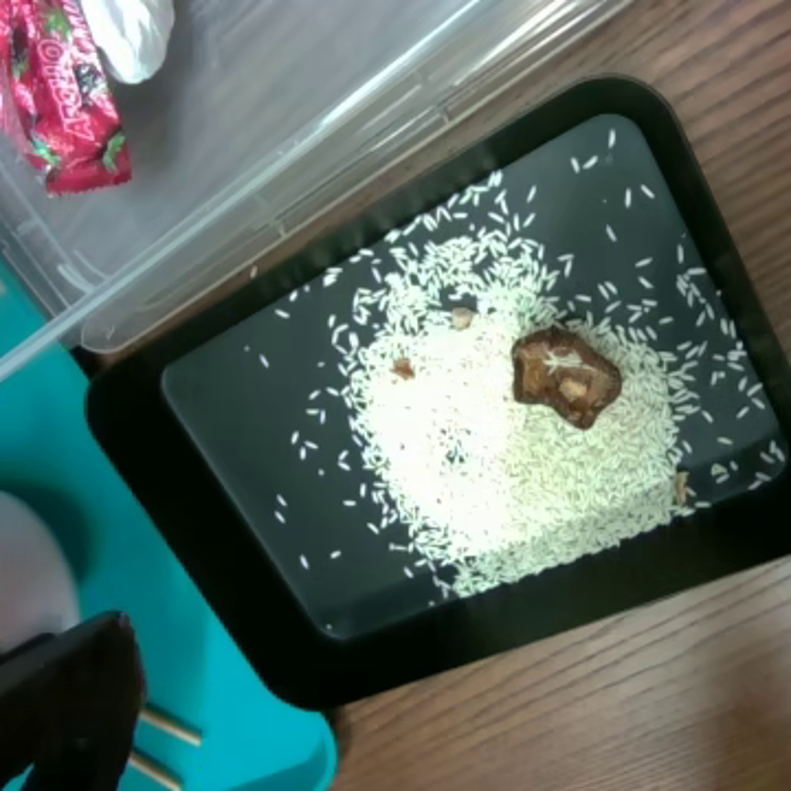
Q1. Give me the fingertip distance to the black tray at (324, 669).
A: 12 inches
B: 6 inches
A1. A

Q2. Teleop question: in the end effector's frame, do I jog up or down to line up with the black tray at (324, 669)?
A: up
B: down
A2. B

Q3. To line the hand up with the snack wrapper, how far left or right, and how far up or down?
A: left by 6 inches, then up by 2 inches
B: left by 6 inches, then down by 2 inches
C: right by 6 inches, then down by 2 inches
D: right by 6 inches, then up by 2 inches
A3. A

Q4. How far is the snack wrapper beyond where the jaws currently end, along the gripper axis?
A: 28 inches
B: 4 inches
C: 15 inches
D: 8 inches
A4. D

